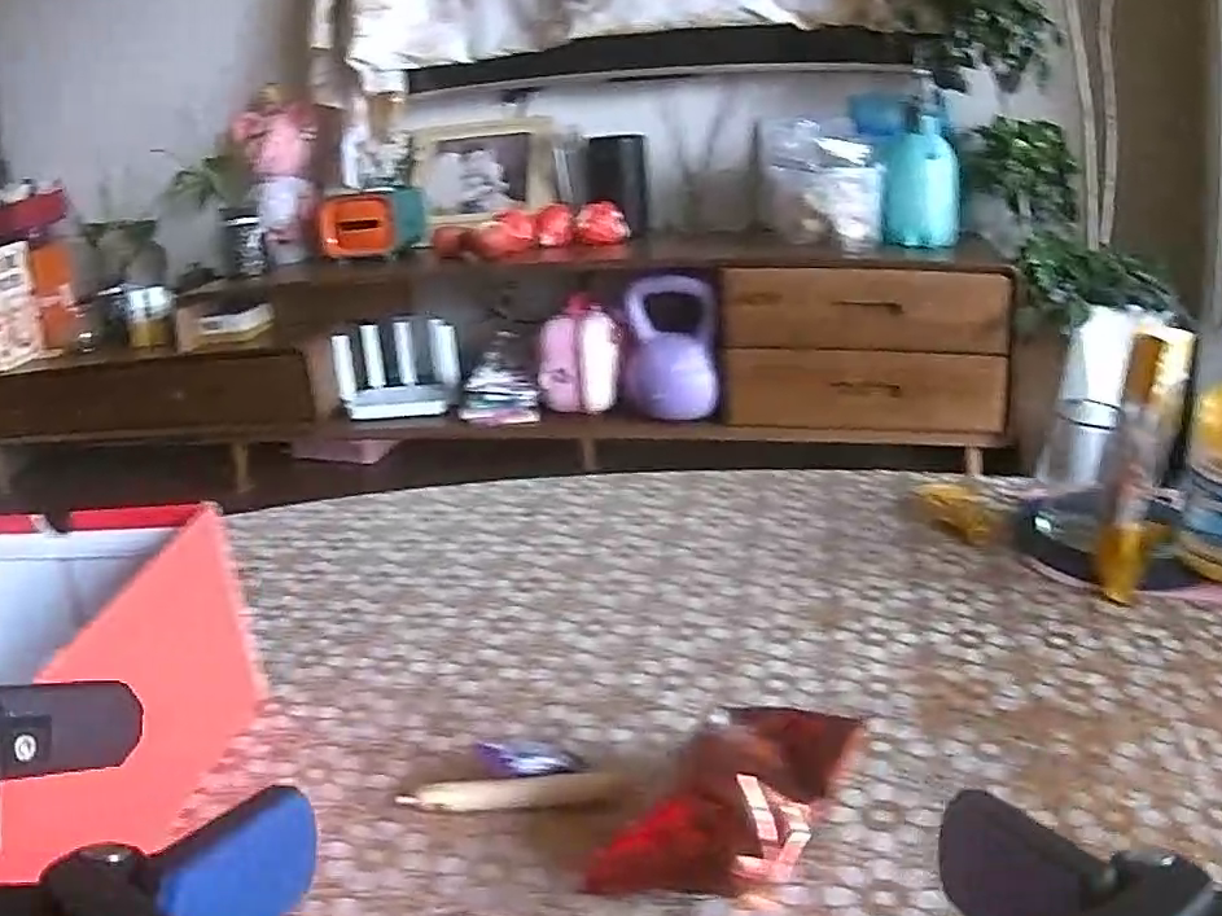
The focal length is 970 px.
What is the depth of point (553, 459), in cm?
202.3
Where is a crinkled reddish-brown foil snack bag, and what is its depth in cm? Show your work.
Location: (757, 774)
Endpoints: (678, 768), (795, 865)
Size in the image = √((795 − 678)² + (865 − 768)²) = 152 px
True size ≈ 5.1 cm
Distance = focal length × true size / size in the image = 970 × 5.1 / 152 = 32.5 cm
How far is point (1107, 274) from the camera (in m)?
1.452
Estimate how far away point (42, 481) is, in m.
2.199
